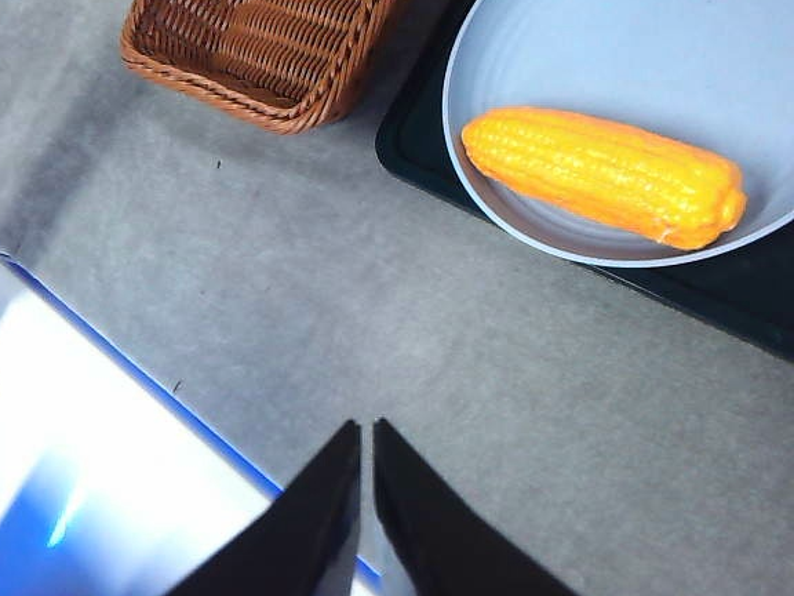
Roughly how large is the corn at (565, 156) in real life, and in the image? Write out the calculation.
Actual size ≈ 13.3 cm
Opposite edges: (468, 124), (741, 215)
Size in pixels = √((741 − 468)² + (215 − 124)²) = 288 px
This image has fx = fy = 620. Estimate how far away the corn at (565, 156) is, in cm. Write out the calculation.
Depth = focal length × actual size / size in pixels = 620 × 13.3 / 288 = 28.6 cm
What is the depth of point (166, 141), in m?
0.471
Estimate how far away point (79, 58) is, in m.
0.541
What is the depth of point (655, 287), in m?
0.295
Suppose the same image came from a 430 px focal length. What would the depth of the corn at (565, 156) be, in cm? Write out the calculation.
Depth = focal length × actual size / size in pixels = 430 × 13.3 / 288 = 19.9 cm
